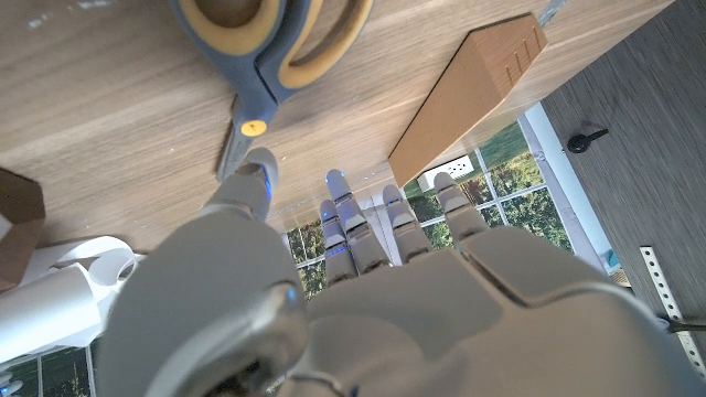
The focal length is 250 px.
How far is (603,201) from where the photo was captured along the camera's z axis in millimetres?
1227

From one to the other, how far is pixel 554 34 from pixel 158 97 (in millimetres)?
333

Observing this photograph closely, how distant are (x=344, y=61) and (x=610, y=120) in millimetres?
1558

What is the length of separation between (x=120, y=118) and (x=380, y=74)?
0.545 ft

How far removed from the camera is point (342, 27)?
13.5cm

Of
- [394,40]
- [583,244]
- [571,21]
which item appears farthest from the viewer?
[583,244]

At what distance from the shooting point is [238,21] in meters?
0.110

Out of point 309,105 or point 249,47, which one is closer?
point 249,47

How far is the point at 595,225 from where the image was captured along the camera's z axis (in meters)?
1.265

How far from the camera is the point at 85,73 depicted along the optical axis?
106mm

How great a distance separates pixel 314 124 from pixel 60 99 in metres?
0.151

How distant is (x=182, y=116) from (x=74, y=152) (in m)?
0.063

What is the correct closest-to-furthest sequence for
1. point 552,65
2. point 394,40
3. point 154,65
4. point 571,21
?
point 154,65 → point 394,40 → point 571,21 → point 552,65

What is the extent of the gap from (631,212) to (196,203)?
5.691 ft

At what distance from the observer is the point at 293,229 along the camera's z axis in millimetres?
746

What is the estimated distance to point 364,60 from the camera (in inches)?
6.55

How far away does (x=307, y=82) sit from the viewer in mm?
148

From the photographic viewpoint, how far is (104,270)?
0.292m

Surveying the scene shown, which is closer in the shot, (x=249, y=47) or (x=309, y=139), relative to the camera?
(x=249, y=47)

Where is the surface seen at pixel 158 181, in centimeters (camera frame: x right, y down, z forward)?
(-15.9, -1.8, 20.7)

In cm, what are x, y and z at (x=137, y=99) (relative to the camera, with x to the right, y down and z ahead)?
(-10.9, -5.0, 12.7)

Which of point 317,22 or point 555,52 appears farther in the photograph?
point 555,52

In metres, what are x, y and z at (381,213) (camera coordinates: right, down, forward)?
(0.102, 0.024, 0.738)
